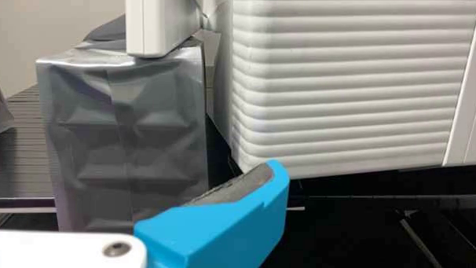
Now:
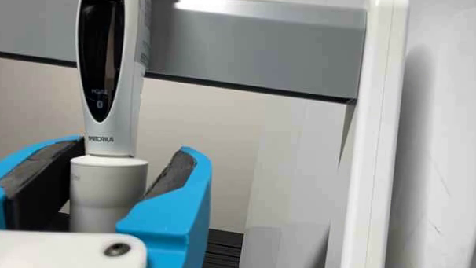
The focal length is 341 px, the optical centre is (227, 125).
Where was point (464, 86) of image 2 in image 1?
out of view
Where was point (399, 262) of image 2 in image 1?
out of view
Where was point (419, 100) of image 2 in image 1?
out of view
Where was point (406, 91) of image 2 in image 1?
out of view
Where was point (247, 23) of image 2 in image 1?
out of view
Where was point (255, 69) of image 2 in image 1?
out of view
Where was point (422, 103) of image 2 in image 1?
out of view
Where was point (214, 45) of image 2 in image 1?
out of view
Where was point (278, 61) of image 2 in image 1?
out of view
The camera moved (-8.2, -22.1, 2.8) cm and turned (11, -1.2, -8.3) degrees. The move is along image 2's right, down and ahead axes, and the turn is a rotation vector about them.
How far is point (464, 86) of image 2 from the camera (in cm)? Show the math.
Same point in image 1: out of view, so can't triangulate
Depth by eye: about 17.3 cm
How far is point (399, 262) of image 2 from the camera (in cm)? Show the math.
Same point in image 1: out of view, so can't triangulate
Depth by eye: about 20.1 cm
